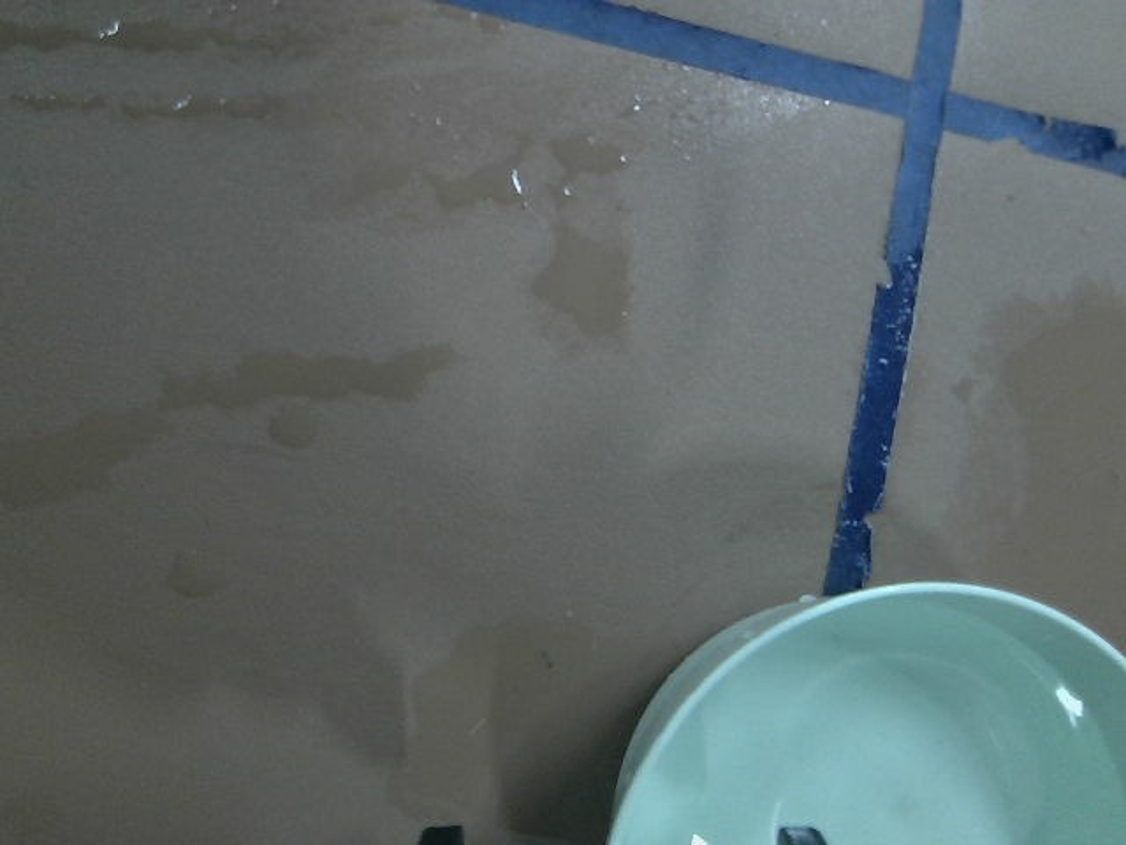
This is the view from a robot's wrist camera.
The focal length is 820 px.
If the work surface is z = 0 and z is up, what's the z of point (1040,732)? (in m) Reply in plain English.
Its height is 0.020 metres.
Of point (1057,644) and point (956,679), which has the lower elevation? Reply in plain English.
It's point (956,679).
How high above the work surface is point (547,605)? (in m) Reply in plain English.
It's 0.000 metres up.
